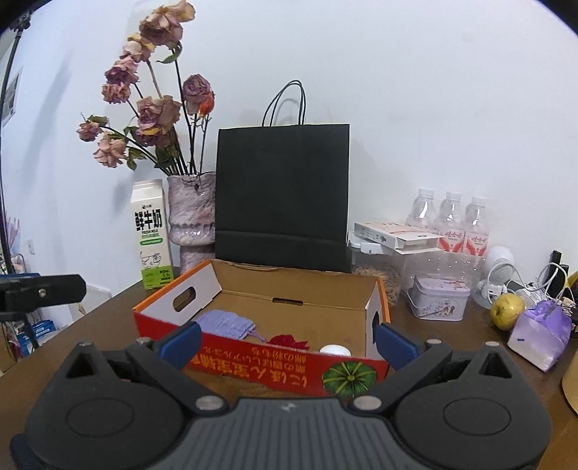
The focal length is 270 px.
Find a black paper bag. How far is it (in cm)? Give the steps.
Pixel: (284, 197)
Endpoints: (283, 125), (283, 266)
Span in pixels = 266 - 125 = 141 px
Physical span ≈ 25.7 cm
Depth = focal length × physical span / span in pixels = 270 × 25.7 / 141 = 49.2 cm
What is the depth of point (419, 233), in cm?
42.4
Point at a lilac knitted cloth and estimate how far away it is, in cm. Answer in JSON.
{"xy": [226, 324], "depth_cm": 40.5}
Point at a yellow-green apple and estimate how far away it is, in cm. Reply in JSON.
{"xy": [507, 311], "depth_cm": 35.2}
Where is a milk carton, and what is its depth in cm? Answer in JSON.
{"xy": [151, 235], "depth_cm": 50.8}
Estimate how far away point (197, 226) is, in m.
0.52
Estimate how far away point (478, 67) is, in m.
0.36
